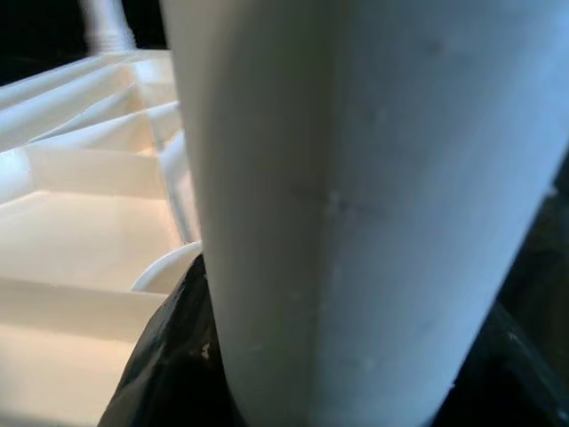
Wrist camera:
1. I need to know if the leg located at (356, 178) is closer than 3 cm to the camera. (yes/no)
no
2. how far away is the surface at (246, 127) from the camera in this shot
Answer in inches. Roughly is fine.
2 in
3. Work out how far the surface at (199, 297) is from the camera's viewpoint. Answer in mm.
65 mm
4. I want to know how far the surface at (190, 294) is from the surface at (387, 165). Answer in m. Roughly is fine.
0.04 m
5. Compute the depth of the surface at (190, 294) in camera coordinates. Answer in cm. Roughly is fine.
7 cm
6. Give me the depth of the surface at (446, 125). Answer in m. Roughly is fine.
0.04 m
